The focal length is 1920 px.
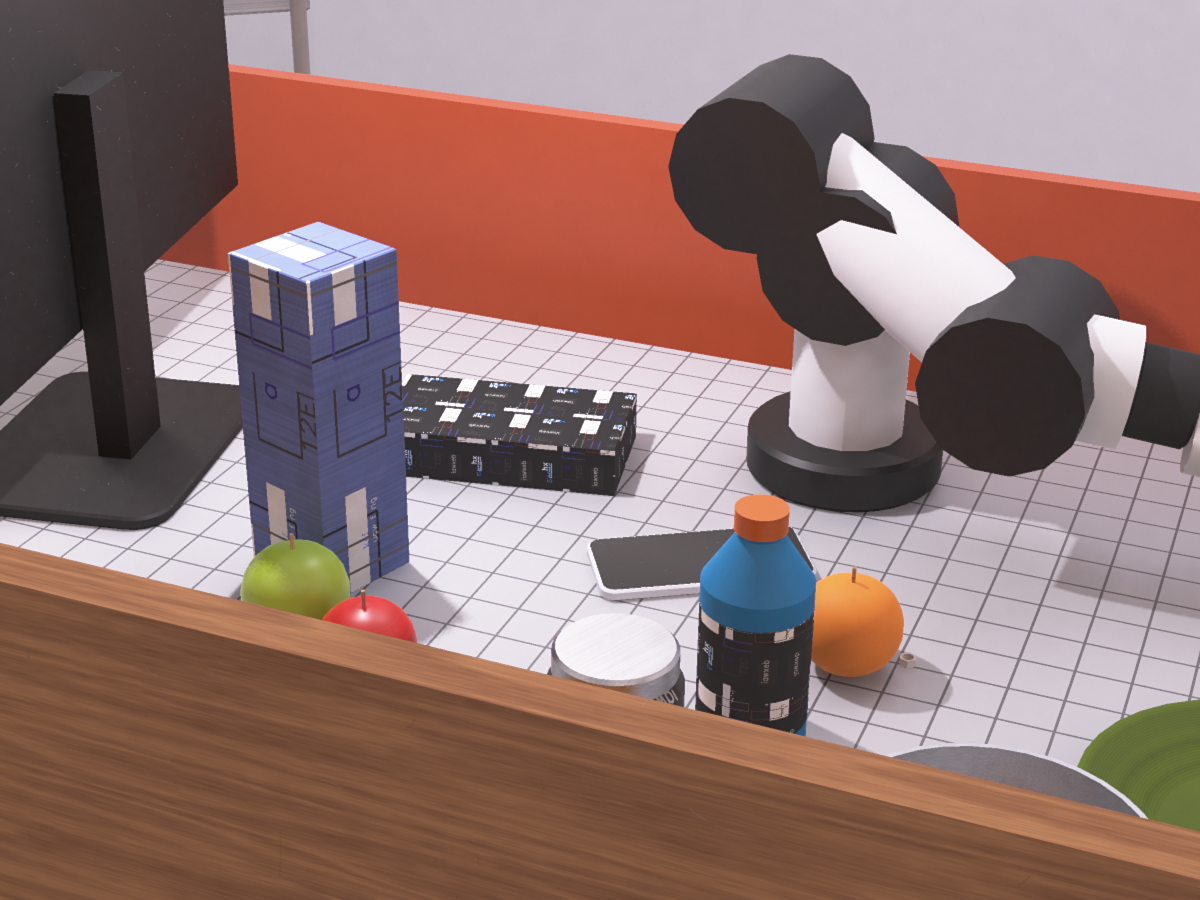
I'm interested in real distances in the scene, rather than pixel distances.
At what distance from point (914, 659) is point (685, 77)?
10.463ft

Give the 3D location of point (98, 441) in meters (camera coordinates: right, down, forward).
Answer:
(-0.362, -0.006, 1.384)

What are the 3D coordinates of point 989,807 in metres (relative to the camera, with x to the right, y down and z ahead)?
(0.105, 0.096, 0.515)

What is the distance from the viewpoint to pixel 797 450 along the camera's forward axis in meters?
1.354

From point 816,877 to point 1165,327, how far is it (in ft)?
3.509

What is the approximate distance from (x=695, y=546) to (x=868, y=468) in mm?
140

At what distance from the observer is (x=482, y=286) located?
174.0 cm

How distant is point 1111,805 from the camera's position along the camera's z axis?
3.141ft

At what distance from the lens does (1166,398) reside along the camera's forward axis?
47.54 inches

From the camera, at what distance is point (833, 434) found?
1351 millimetres

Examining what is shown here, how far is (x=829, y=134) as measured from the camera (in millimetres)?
1277

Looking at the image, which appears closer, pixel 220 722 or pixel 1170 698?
pixel 220 722

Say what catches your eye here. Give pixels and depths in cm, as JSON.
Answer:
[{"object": "bottle", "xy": [756, 622], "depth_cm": 104.1}]

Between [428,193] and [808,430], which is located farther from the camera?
[428,193]

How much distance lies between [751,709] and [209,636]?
1.727ft

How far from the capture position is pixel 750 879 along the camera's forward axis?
547mm

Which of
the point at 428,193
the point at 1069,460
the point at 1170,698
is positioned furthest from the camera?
the point at 428,193

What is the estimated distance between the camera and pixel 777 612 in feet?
3.408
